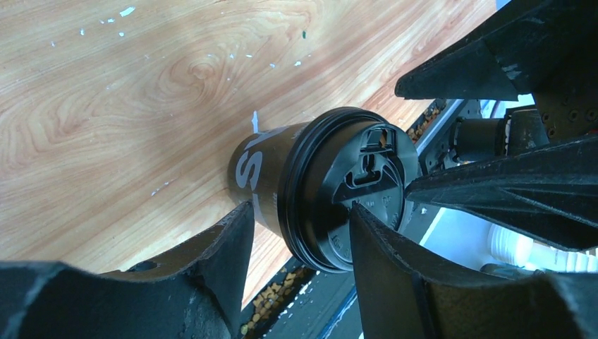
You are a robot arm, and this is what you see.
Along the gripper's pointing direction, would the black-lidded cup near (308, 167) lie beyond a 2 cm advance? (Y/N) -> N
